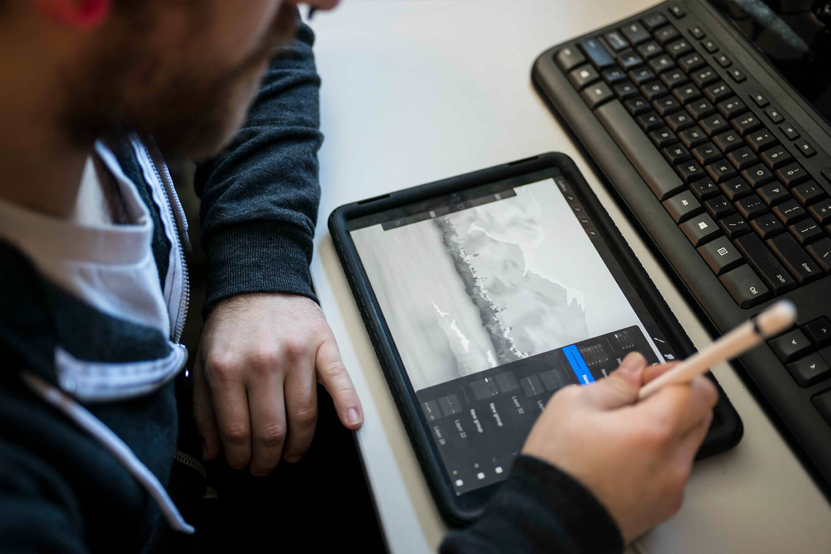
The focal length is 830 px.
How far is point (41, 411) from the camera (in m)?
0.444
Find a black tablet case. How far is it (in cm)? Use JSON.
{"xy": [394, 364], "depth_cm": 53.0}
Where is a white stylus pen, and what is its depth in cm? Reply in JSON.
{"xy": [727, 346], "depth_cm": 41.4}
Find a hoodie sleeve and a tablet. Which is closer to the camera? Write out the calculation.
Hoodie sleeve: at (267, 185), depth ≈ 64.5 cm
Tablet: at (498, 312), depth ≈ 55.4 cm
Comparison: 55.4 < 64.5
Closer: tablet
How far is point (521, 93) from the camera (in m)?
0.692
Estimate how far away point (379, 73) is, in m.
0.700
